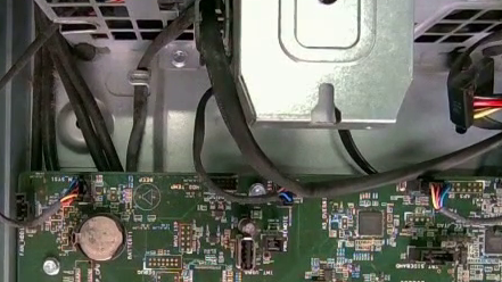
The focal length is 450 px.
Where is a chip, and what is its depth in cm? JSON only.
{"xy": [498, 238], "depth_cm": 20.4}
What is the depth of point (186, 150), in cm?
22.0
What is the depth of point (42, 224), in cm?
20.9
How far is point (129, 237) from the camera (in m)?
0.208
